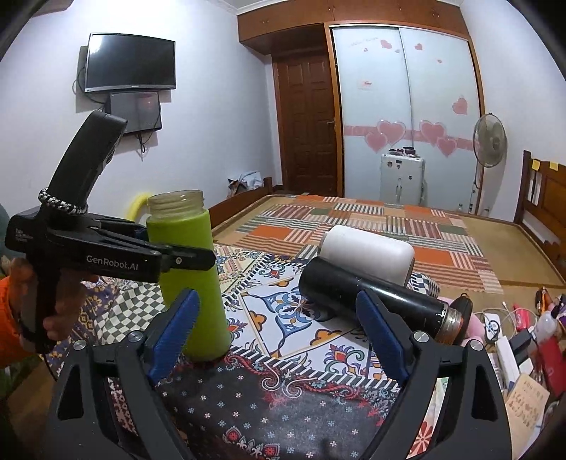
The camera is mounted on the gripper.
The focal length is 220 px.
Judge whether the white bottle at (368, 253) lies more than 400 millimetres away from the camera. True or false? False
Say whether the black bottle is located less than 130 millimetres from the camera that shot this. True or false? False
